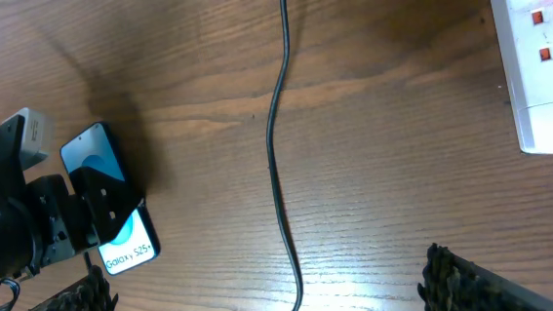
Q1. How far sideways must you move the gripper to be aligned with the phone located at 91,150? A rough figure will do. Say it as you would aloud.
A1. left eighteen centimetres

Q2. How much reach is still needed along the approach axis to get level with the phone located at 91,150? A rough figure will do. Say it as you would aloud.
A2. twenty-five centimetres

